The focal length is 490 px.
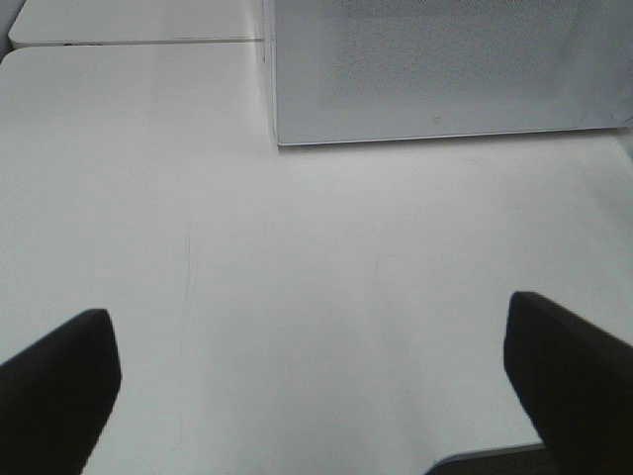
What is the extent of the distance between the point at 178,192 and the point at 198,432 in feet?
0.795

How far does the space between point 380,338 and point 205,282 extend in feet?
0.523

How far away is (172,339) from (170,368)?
24 mm

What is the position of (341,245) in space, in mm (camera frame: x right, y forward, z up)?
(26, 465, -29)

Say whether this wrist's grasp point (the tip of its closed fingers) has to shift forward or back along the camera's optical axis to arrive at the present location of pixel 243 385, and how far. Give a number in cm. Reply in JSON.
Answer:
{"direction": "forward", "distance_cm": 25.2}

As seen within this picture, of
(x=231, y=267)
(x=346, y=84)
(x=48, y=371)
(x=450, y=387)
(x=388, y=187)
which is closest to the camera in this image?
(x=48, y=371)

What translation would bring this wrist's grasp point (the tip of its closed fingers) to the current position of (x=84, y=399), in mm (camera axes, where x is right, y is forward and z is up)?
(-49, -16, -7)

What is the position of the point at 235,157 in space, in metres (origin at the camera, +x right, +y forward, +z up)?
(-0.087, 0.541, 0.065)

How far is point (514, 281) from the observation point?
0.446m

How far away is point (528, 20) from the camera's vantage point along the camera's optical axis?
45.8 cm

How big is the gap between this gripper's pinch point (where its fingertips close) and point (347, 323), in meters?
0.297

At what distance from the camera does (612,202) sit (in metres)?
0.516

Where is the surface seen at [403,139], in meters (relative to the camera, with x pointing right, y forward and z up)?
(0.100, 0.551, 0.087)

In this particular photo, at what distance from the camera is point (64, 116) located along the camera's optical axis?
0.578 m

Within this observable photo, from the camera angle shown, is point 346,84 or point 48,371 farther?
point 346,84

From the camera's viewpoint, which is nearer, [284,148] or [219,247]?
[219,247]

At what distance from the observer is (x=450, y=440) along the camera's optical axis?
1.157 feet

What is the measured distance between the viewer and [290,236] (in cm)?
47.1

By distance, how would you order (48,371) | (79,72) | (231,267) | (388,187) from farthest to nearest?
(79,72)
(388,187)
(231,267)
(48,371)

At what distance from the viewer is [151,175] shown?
0.518 metres

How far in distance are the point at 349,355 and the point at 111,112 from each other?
40.8cm

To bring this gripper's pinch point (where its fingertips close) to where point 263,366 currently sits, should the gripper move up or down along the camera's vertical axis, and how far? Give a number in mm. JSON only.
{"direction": "down", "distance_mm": 86}

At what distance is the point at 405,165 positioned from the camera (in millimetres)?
543

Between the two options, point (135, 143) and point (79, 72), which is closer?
point (135, 143)

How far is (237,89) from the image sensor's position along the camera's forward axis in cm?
62.8

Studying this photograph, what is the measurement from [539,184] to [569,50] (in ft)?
0.448

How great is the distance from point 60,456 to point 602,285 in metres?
0.468
